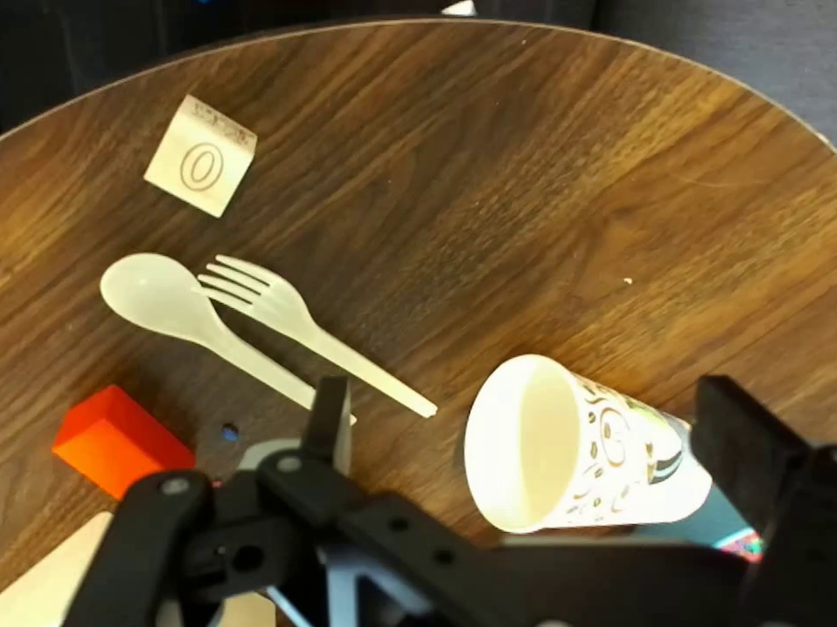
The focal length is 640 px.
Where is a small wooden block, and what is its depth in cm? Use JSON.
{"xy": [201, 165], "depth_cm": 24.1}
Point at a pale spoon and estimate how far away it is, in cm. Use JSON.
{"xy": [149, 294], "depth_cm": 28.6}
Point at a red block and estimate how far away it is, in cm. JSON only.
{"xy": [121, 443], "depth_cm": 28.5}
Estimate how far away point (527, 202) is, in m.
0.314
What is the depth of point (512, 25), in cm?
26.9
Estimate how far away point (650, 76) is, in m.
0.293
